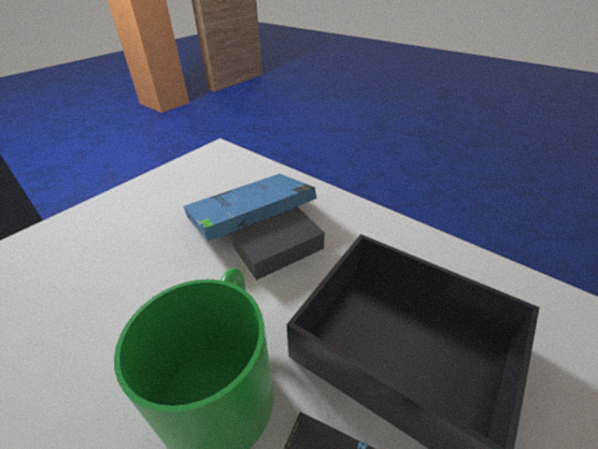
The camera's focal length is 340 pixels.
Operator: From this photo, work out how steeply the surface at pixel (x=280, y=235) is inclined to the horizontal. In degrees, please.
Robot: Around 0 degrees
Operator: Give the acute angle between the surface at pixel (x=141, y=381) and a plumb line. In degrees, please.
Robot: Around 0 degrees
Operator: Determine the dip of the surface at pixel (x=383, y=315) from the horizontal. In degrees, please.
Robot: Around 0 degrees
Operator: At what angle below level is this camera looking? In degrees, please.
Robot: Around 40 degrees
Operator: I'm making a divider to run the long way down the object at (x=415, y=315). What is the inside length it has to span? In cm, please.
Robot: Around 14.9 centimetres
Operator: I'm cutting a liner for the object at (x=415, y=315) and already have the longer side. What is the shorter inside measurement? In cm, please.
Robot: Around 11.7 centimetres
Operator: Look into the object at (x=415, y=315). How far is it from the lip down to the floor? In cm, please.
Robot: Around 4.4 centimetres
